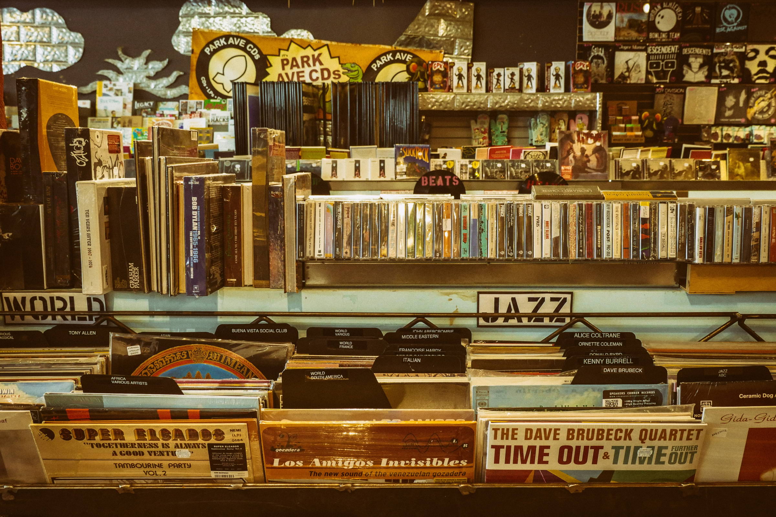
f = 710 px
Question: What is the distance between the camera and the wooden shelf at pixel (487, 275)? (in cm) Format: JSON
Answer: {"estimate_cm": 126}

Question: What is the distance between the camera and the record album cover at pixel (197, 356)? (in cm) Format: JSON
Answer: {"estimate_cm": 114}

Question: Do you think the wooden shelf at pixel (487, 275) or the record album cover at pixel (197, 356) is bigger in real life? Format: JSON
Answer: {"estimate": "wooden shelf"}

